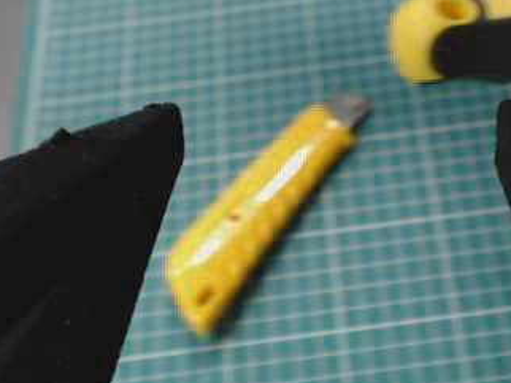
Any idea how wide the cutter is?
My estimate is 3.4 centimeters.

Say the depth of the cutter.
The cutter sits about 45.9 centimeters away.

